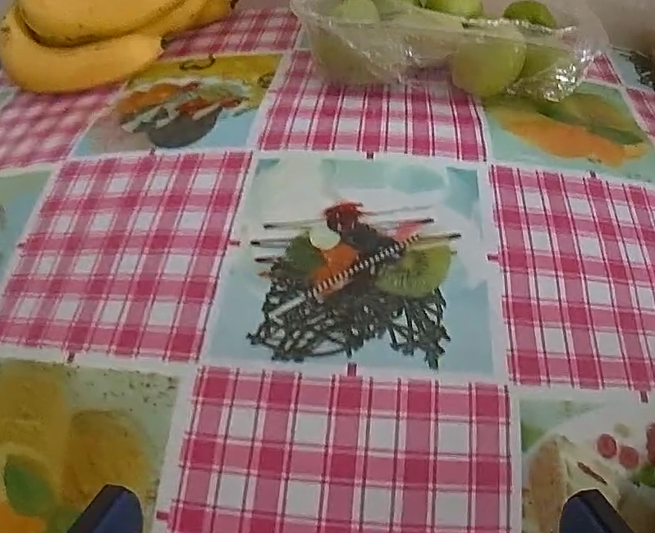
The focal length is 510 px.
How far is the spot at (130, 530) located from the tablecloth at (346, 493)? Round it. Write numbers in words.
Nine centimetres.

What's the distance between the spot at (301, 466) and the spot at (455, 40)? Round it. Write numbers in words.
Twenty-three centimetres.

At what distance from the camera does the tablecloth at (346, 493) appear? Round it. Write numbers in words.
Sixteen centimetres.

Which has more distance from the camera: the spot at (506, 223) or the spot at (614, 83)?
The spot at (614, 83).

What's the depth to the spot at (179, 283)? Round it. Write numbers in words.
Twenty-two centimetres.

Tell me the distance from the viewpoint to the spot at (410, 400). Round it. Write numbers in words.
Eighteen centimetres.

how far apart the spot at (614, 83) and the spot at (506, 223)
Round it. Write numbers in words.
Nineteen centimetres.

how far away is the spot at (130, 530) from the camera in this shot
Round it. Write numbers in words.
Nine centimetres.

